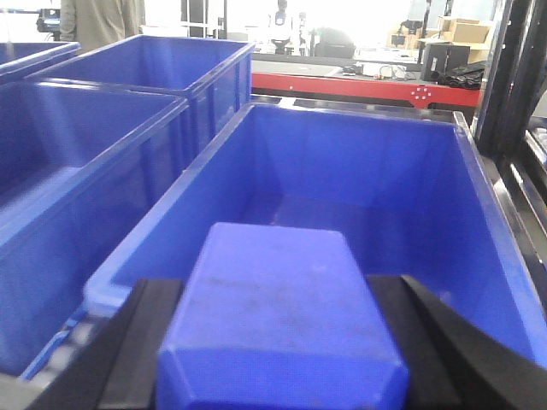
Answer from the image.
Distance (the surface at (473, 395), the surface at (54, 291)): 48.6 cm
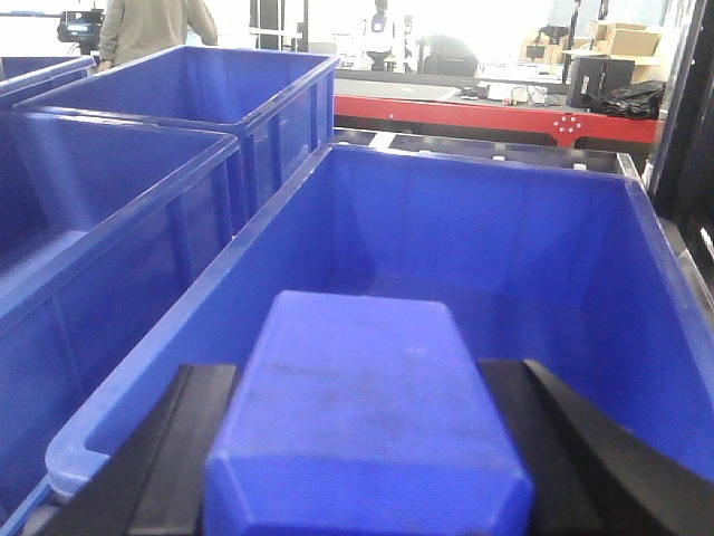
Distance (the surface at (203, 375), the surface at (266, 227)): 38.6 cm
